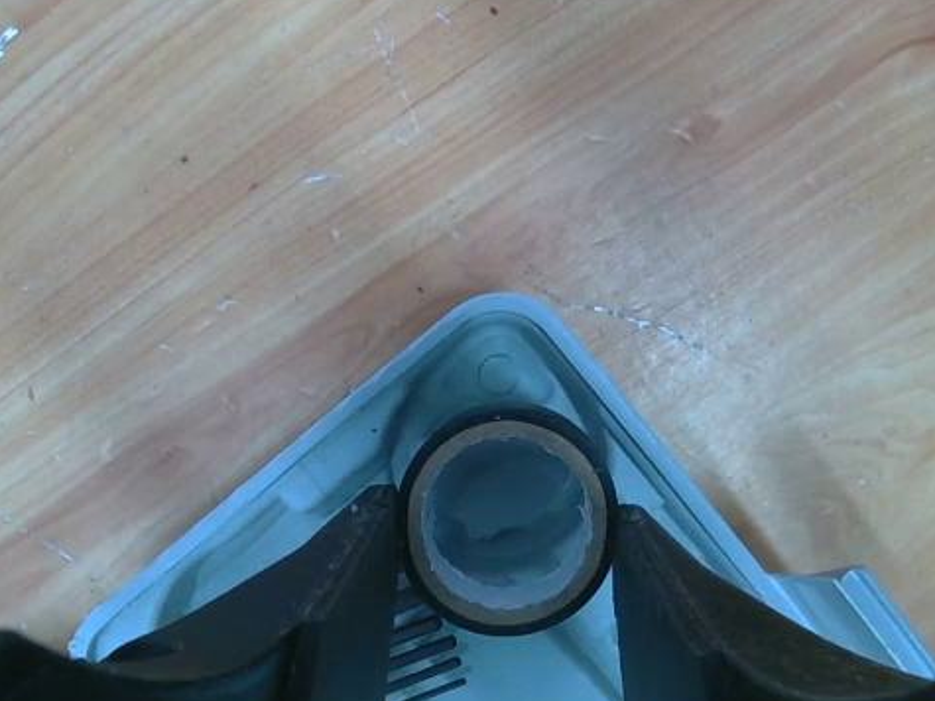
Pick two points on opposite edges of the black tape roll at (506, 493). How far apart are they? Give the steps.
Physical size ≈ 4.2 cm
Opposite edges: (508, 406), (508, 635)
Size in the image = 635 − 406 = 229 px
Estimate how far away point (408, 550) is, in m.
0.139
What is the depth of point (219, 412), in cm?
16.7
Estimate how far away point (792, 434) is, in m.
0.176
